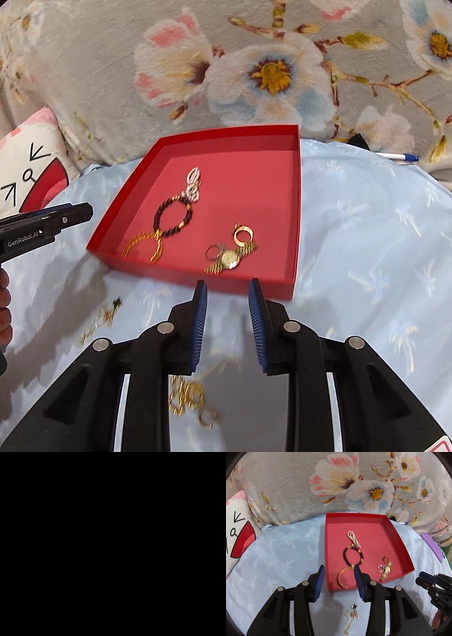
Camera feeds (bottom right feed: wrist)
As far as I can tell, the red tray near (401, 542) is nine inches from the camera.
Along the optical axis, the spot at pixel (295, 488) is offset behind the spot at pixel (310, 606) by four inches.
The photo places the dark charm near (354, 606) at a depth of six inches.
Out of the spot at pixel (388, 545) and the spot at pixel (373, 581), the one further from the camera is the spot at pixel (388, 545).
The spot at pixel (276, 534) is at a depth of twelve inches.
The photo places the spot at pixel (360, 492) at a depth of twelve inches.
Going straight from the red tray near (401, 542) to the spot at pixel (310, 606) covers twelve inches.
The spot at pixel (388, 533) is at a depth of twelve inches.
